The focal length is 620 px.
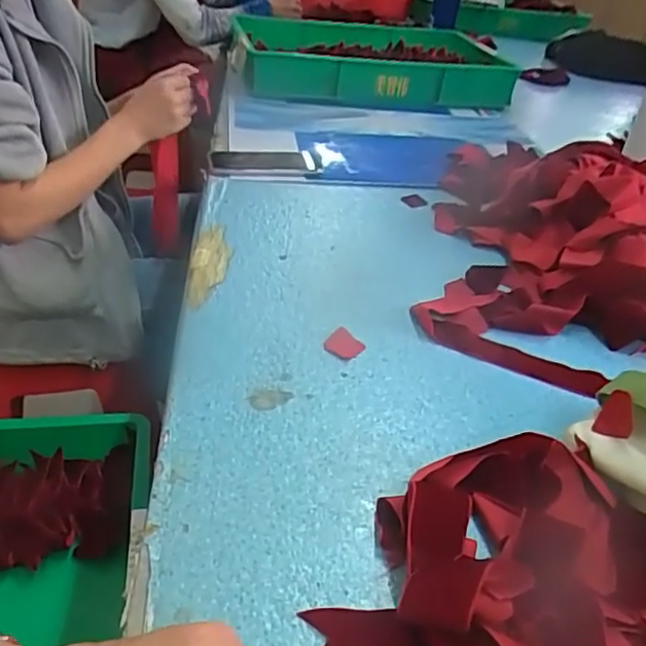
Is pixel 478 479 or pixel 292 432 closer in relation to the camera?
pixel 478 479

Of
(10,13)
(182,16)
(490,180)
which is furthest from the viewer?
(182,16)

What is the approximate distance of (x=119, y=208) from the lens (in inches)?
38.42

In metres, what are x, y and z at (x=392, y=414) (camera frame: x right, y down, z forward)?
(0.056, 0.075, 0.498)

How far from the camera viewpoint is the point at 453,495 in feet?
1.263

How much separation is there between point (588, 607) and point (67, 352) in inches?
29.33

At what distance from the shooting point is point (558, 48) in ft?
5.730

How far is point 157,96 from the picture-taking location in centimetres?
83.4

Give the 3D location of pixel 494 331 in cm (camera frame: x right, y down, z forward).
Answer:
(16.9, 1.1, 61.6)

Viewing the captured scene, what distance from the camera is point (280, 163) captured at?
3.122 feet

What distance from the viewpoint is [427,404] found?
513mm

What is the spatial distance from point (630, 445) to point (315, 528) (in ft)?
0.745

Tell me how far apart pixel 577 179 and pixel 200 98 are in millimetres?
492

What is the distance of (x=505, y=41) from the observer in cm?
201.1

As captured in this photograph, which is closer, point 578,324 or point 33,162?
point 578,324

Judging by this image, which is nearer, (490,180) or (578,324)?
(578,324)

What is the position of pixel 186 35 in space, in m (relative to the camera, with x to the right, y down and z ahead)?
(-0.361, -0.749, 1.759)

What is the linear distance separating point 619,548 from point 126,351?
701 millimetres

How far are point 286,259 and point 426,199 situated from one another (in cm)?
28.6

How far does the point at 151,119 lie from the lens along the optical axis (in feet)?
2.815

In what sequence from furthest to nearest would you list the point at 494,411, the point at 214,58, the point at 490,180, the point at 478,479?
the point at 214,58
the point at 490,180
the point at 494,411
the point at 478,479

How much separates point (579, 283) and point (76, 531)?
22.43 inches

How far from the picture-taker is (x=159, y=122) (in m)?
0.861
